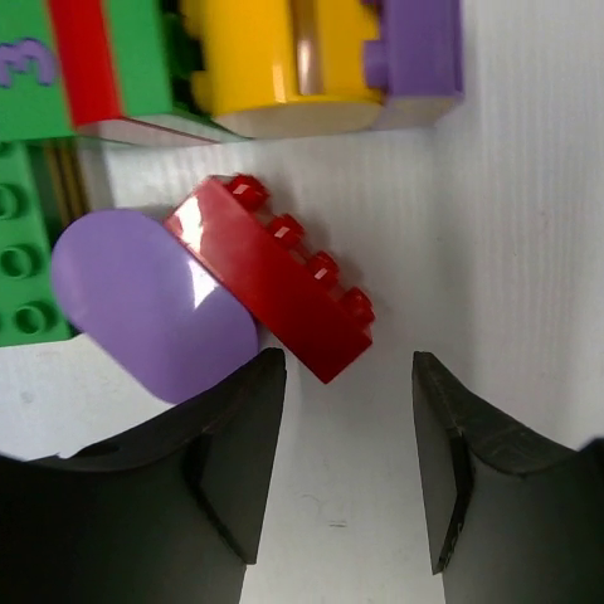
If you're looking at the green lego seen at x=25, y=198 in the image and want to look at the red lego seen at x=252, y=248 next, which way do you shift your gaze, right or left?
Right
Which way would a fan aimed from the red lego seen at x=252, y=248 at the green lego seen at x=25, y=198 push the air, right or left as seen by the camera?
Left
